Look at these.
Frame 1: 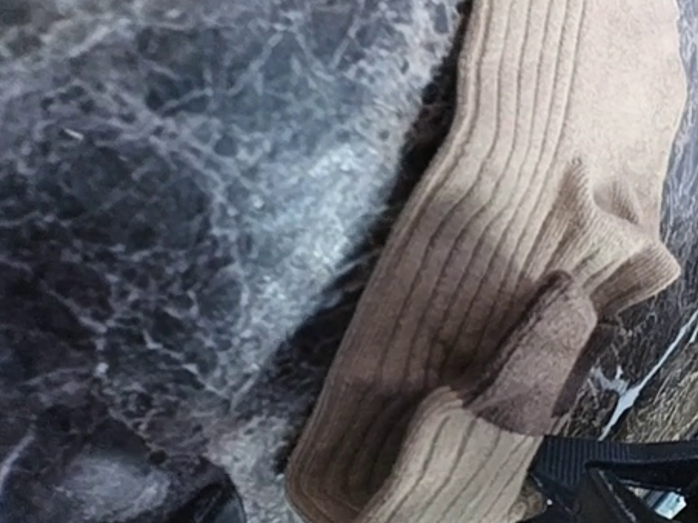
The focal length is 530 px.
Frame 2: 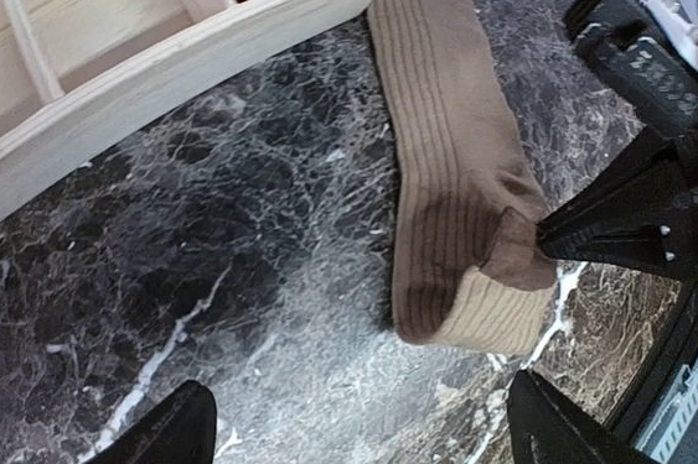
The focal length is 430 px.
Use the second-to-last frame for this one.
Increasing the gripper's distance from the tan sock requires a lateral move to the left.
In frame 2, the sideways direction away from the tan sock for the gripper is left.
